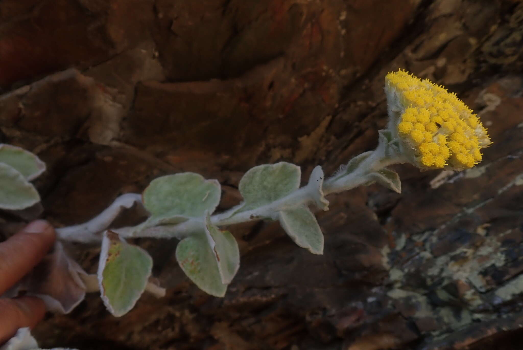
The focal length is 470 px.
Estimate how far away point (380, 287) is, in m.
0.233
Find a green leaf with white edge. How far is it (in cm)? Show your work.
Position in the image: (122, 273)
Opposite edges: (116, 234), (122, 315)
Span in pixels = √((122 - 116)² + (315 - 234)²) = 81 px
Real span ≈ 3.2 cm
Depth = focal length × real span / span in pixels = 470 × 3.2 / 81 = 18.6 cm
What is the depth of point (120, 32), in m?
0.208
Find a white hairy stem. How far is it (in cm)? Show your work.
Position in the image: (229, 214)
Opposite edges: (59, 238), (402, 162)
Span in pixels = √((402 - 59)² + (238 - 162)²) = 351 px
Real span ≈ 13.7 cm
Depth = focal length × real span / span in pixels = 470 × 13.7 / 351 = 18.3 cm
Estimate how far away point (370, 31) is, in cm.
24.3
